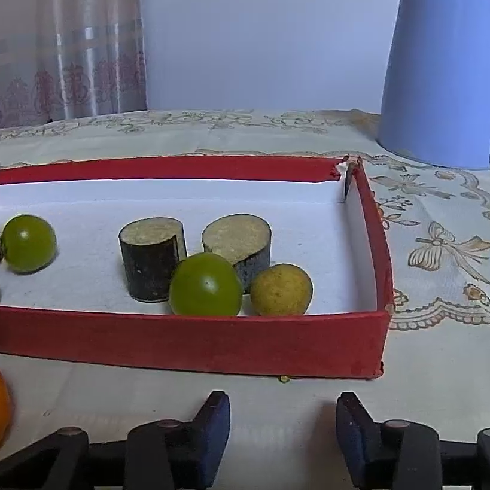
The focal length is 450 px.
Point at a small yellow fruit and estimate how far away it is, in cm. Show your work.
Location: (282, 290)
Edge pixels: (250, 290), (312, 290)
Size in pixels = 312 - 250 = 62 px
True size ~ 2.8 cm
Distance = focal length * true size / size in pixels = 450 * 2.8 / 62 = 20.3 cm
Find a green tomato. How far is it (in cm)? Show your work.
Location: (205, 285)
Edge pixels: (170, 283), (240, 284)
Size in pixels = sqrt((240 - 170)**2 + (284 - 283)**2) = 70 px
True size ~ 3.2 cm
Distance = focal length * true size / size in pixels = 450 * 3.2 / 70 = 20.6 cm
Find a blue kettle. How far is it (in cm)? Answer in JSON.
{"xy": [448, 112], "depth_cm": 42.2}
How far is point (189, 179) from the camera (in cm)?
32.8
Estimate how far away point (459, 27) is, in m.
0.374
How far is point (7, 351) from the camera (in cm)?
18.3
